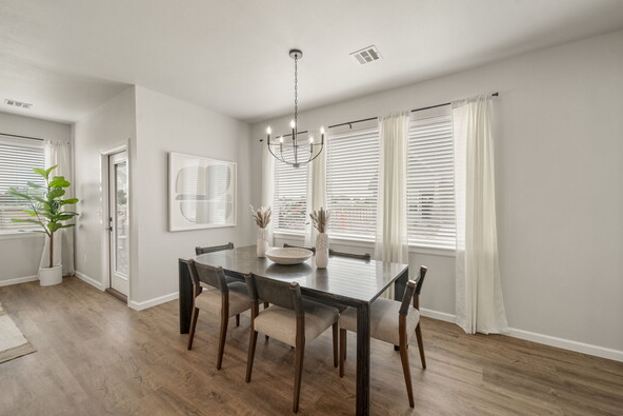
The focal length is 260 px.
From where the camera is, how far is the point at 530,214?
252 cm

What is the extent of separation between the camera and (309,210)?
160 inches

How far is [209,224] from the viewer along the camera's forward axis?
13.9 ft

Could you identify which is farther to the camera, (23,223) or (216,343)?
(23,223)

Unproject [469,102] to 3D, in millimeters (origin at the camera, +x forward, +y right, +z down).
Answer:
(2744, 1719, -1137)

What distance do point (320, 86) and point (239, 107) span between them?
4.88 feet

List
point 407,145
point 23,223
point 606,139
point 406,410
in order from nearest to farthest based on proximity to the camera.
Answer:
point 406,410
point 606,139
point 407,145
point 23,223

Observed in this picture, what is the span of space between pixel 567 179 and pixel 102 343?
4.75 metres

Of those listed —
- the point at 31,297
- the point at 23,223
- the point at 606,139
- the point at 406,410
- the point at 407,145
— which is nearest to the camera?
the point at 406,410

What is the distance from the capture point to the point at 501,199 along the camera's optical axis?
266 cm

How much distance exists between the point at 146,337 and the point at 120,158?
8.83 feet

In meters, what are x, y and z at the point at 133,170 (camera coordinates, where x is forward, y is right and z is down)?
(3.42, -2.28, -0.49)

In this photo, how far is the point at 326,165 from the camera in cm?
388

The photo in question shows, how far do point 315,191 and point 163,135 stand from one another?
2243 mm

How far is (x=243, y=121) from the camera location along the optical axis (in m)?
4.81

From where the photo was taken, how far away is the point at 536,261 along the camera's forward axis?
2.49 meters

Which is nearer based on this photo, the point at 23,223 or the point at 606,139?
the point at 606,139

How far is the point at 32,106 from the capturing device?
4163 mm

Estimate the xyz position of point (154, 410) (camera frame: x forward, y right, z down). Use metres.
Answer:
(1.77, -1.05, 1.35)

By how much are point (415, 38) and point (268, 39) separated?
52.6 inches

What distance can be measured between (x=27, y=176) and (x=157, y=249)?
322 cm

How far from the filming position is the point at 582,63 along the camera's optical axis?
229 cm
